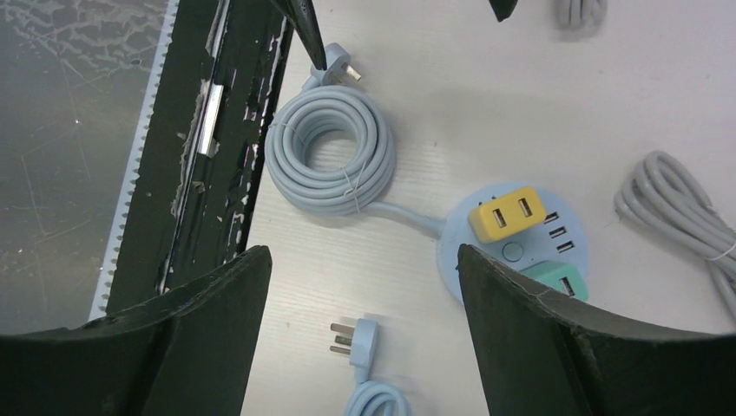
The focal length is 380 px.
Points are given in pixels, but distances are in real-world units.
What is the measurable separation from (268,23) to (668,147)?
371 mm

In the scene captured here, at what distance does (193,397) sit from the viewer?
8.3 cm

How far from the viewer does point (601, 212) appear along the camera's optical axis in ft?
1.00

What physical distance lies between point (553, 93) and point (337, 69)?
0.617 ft

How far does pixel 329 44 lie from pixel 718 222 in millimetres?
330

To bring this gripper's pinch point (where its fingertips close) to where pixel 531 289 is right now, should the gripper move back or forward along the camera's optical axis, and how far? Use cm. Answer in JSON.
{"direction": "back", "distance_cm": 5.3}

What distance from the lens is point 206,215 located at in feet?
1.12

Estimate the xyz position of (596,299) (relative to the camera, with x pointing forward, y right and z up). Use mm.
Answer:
(295, 183, -71)

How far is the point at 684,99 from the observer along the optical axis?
0.31 metres

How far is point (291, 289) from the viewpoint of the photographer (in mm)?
324

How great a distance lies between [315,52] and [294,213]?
0.19 m

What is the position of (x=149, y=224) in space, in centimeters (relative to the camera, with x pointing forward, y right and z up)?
(34.4, -19.9, -1.4)

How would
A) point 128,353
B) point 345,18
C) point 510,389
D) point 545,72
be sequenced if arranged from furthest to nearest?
1. point 345,18
2. point 545,72
3. point 510,389
4. point 128,353

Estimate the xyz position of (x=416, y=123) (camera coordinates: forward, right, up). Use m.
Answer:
(0.333, 0.044, 0.076)

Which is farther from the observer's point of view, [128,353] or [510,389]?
[510,389]

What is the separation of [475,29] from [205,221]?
0.987ft

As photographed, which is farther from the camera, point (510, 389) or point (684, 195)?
point (684, 195)

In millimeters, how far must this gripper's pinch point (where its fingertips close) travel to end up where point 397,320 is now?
179

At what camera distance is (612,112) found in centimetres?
31.4

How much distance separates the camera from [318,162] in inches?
13.32

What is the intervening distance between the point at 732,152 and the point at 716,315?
0.427 feet

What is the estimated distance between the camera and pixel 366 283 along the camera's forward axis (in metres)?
0.32

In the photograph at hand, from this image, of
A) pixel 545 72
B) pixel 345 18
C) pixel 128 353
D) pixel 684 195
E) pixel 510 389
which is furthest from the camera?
pixel 345 18

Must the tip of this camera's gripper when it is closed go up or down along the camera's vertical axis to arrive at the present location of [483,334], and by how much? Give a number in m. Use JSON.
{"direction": "down", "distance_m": 0.022}

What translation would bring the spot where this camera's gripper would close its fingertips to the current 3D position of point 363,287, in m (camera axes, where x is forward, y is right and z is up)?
(0.168, -0.001, -0.049)

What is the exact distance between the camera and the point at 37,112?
376 millimetres

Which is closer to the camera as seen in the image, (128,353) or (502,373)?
(128,353)
